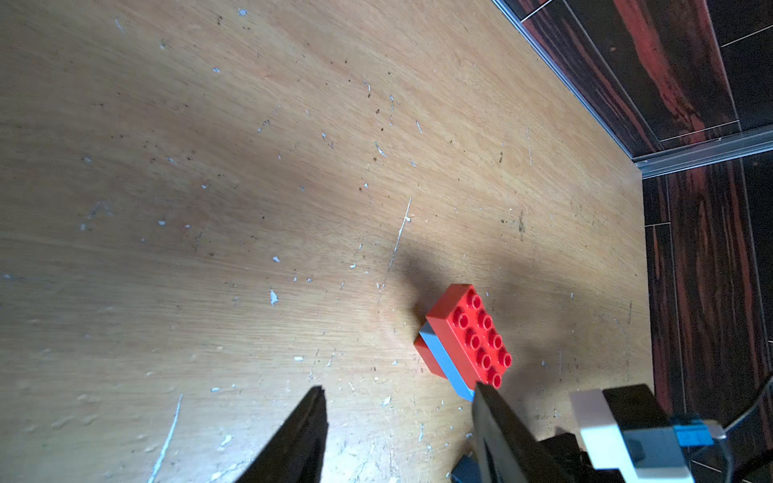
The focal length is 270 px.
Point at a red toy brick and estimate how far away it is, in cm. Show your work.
Location: (460, 320)
Opposite edges: (444, 293), (500, 386)
Span in pixels = sqrt((500 - 444)**2 + (386 - 293)**2) = 109 px
Physical span ~ 6.9 cm
Depth = focal length * physical span / span in pixels = 270 * 6.9 / 109 = 17.1 cm
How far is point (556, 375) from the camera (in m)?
0.338
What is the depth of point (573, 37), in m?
0.392
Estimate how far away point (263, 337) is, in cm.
15.7
